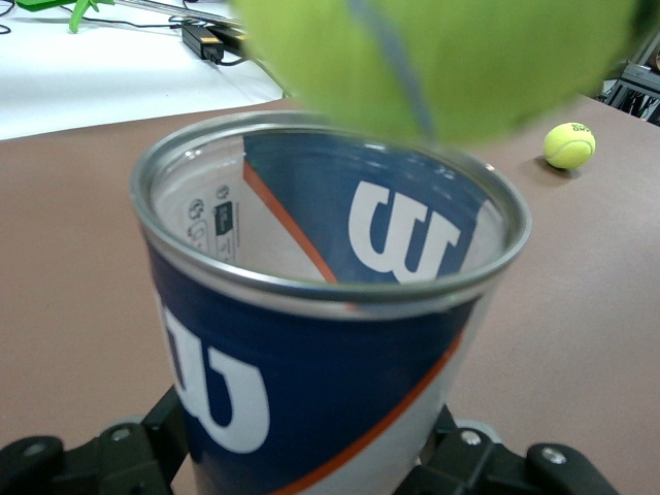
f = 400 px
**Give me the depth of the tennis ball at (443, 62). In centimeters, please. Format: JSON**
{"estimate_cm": 10.3}

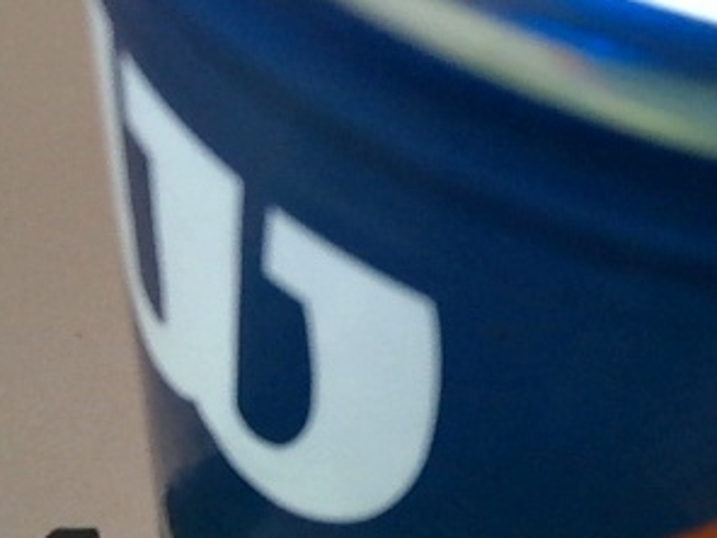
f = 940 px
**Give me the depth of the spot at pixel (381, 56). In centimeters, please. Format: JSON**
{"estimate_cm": 6.4}

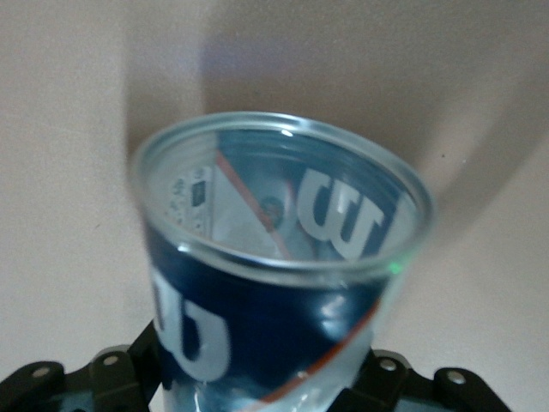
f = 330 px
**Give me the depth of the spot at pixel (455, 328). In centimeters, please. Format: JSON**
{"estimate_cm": 17.7}

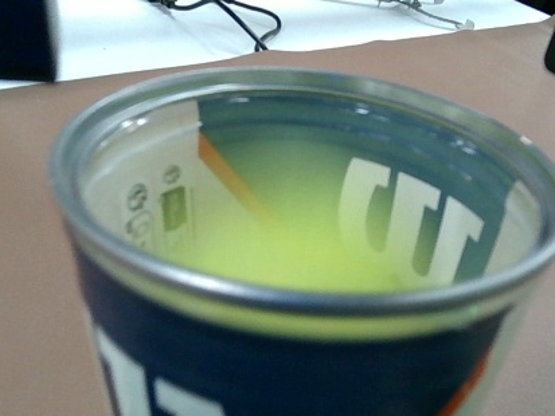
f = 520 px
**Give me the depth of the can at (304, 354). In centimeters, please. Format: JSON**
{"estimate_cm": 6.9}

